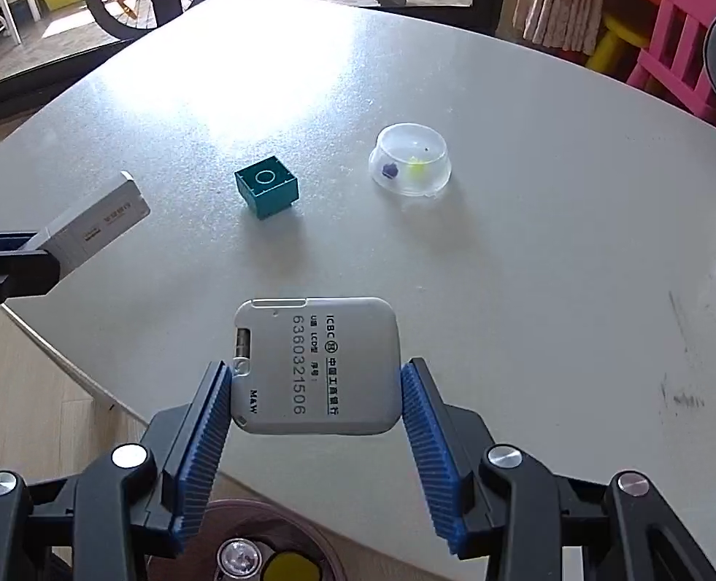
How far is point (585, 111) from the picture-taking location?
0.392m

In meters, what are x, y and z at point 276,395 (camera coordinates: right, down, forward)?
(-0.021, 0.028, 0.117)

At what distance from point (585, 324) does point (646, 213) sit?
0.139 m

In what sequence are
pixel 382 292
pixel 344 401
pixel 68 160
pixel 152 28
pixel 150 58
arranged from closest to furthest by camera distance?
pixel 344 401 → pixel 382 292 → pixel 68 160 → pixel 150 58 → pixel 152 28

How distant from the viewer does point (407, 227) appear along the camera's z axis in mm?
292

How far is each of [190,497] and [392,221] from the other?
0.242 metres

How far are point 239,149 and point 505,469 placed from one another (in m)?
0.321

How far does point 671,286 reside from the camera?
271 mm

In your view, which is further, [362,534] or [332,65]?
[332,65]

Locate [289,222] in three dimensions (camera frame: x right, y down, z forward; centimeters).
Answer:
(-4.5, -4.5, 29.1)

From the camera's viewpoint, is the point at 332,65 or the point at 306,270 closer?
the point at 306,270

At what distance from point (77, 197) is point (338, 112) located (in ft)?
0.759

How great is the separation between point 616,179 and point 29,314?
0.463 m

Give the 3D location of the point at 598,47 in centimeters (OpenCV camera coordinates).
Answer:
(80.4, -76.4, 115.2)

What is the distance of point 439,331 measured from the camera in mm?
248

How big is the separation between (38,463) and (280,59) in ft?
2.401

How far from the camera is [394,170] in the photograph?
30.7cm

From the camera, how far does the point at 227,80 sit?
0.400 m

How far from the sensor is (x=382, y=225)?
292 mm

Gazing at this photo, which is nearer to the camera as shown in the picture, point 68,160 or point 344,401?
point 344,401

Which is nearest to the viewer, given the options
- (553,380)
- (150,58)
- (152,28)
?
(553,380)

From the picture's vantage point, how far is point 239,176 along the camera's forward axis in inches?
11.08

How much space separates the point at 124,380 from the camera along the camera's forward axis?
0.222m
